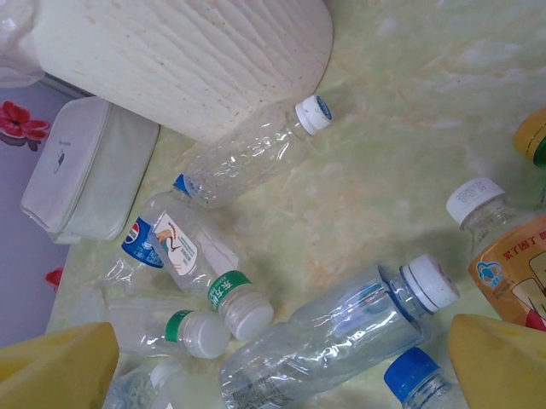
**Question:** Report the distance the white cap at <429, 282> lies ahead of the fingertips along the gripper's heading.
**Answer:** The remaining forward travel before the fingers are even with the white cap at <429, 282> is 8.4 centimetres.

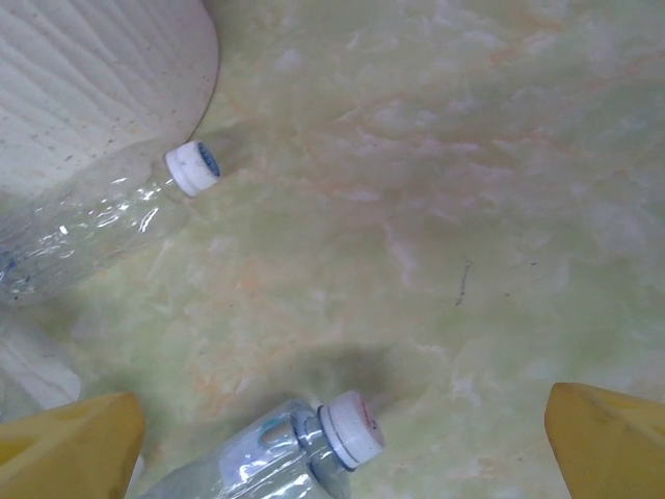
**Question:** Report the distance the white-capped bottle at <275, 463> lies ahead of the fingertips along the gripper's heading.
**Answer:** The remaining forward travel before the fingers are even with the white-capped bottle at <275, 463> is 5.3 centimetres.

